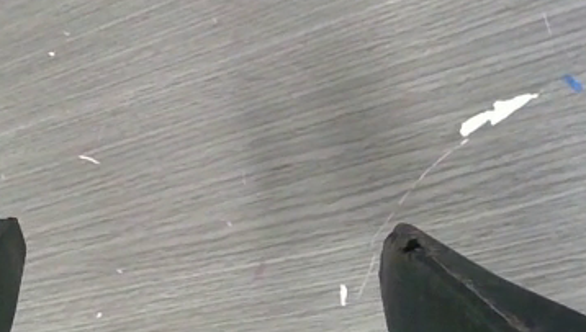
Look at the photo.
[INFO] est. distance the surface at (218,179) to the surface at (392,4): 10 cm
[INFO] the surface at (514,44) distance from lens: 26 cm
[INFO] depth of the surface at (437,44): 27 cm
[INFO] lens-to-surface at (251,259) distance: 29 cm
[INFO] the surface at (267,31) depth (from camera): 28 cm
[INFO] the surface at (218,179) depth: 29 cm
[INFO] camera range to the surface at (392,4): 27 cm
